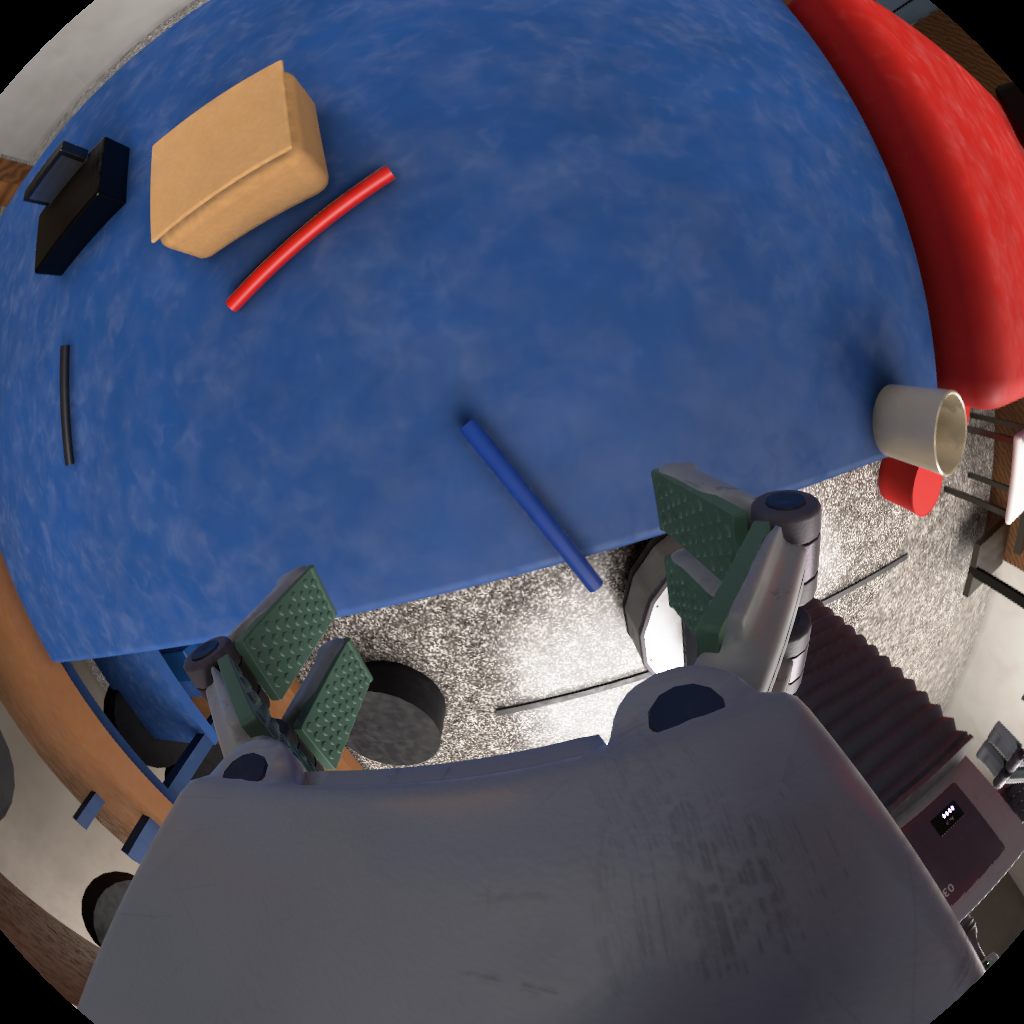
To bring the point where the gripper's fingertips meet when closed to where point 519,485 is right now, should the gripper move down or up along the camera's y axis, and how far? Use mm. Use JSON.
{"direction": "up", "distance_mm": 46}

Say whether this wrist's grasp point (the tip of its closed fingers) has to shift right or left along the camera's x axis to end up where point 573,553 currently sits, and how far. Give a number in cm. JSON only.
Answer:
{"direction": "right", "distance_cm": 5.7}

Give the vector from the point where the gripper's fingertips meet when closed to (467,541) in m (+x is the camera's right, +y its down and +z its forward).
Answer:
(-0.033, 0.000, 0.214)

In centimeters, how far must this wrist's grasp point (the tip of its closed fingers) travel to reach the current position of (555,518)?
21.5

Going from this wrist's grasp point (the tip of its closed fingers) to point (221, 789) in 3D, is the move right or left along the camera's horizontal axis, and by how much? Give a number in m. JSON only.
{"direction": "left", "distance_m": 0.031}

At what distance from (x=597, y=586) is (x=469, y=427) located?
0.569 ft

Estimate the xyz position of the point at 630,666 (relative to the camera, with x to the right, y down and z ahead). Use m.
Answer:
(0.463, 0.603, 1.429)

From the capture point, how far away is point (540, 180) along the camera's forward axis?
24.7cm

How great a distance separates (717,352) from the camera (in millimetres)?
294

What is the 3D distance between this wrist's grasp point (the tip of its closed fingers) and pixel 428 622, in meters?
1.30

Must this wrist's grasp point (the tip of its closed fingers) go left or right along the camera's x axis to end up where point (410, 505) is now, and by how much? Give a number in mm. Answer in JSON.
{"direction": "left", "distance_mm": 81}

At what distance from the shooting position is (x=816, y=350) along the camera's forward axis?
29.0cm

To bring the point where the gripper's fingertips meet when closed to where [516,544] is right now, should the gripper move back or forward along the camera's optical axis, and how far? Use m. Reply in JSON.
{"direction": "forward", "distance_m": 0.216}

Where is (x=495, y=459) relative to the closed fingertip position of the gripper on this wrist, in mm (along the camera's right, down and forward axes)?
(-7, -65, 177)

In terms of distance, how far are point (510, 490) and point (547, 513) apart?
1.41 inches

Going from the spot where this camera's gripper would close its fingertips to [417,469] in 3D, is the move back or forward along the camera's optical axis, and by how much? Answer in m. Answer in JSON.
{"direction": "forward", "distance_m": 0.194}

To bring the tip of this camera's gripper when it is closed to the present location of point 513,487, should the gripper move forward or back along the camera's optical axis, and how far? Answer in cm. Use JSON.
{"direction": "forward", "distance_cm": 18.4}

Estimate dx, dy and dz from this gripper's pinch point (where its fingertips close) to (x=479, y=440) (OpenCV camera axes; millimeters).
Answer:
(-19, -79, 173)

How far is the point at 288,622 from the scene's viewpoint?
98 millimetres
